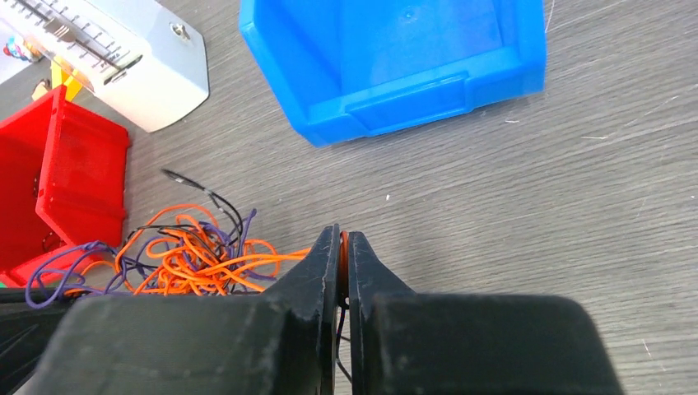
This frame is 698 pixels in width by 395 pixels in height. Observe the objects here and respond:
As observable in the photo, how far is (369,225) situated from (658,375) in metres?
0.17

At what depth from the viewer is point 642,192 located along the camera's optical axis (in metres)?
0.19

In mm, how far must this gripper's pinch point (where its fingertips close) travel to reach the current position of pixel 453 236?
103

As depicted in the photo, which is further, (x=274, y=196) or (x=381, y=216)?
(x=274, y=196)

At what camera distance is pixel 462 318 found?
0.03 m

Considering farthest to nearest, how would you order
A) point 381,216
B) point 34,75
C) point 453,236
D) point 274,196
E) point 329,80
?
point 34,75 → point 274,196 → point 329,80 → point 381,216 → point 453,236

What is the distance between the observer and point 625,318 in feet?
0.58

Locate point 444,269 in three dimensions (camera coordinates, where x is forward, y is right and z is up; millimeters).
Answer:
(222, 59, -44)

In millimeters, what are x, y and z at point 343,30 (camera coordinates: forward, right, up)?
(313, -7, 148)

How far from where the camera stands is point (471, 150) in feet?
0.78

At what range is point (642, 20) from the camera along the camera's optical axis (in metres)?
0.22

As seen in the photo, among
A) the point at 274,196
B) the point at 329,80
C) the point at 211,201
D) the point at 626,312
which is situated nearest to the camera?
the point at 626,312

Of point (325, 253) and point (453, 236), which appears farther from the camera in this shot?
point (453, 236)

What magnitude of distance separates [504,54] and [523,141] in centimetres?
6.2

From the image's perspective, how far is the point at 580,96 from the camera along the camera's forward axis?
218 mm

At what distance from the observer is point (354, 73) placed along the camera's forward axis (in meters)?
0.29

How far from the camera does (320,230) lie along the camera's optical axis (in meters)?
0.27

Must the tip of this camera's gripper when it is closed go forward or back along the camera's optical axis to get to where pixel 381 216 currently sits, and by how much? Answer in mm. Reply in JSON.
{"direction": "forward", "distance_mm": 101}

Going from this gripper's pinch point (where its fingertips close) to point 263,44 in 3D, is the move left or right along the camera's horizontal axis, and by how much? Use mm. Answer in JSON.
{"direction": "left", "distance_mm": 47}

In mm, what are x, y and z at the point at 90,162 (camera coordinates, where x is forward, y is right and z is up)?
(355, -262, 37)

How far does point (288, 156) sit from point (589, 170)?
216 mm

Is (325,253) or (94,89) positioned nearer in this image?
(325,253)

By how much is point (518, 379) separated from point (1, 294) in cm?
29.0

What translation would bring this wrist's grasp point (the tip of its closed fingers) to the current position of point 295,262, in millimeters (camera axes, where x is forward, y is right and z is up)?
(120, -39, -31)

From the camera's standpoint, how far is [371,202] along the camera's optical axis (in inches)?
10.14

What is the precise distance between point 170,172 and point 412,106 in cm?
26.3

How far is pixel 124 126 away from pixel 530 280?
0.45m
